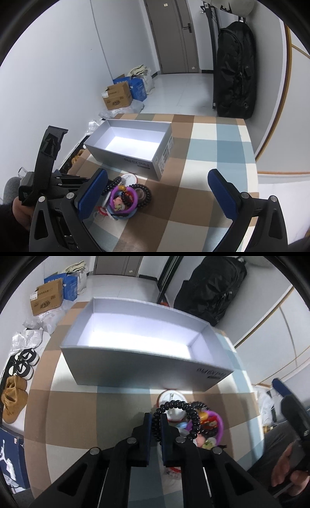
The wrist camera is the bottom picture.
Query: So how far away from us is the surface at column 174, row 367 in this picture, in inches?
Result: 4 in
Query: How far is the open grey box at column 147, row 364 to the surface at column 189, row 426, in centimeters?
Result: 7 cm
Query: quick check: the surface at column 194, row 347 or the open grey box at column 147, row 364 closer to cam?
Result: the open grey box at column 147, row 364
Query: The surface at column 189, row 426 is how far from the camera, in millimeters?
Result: 115 mm
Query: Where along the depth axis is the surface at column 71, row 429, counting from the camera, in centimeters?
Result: 10 cm
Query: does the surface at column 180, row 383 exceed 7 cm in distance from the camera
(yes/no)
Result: yes
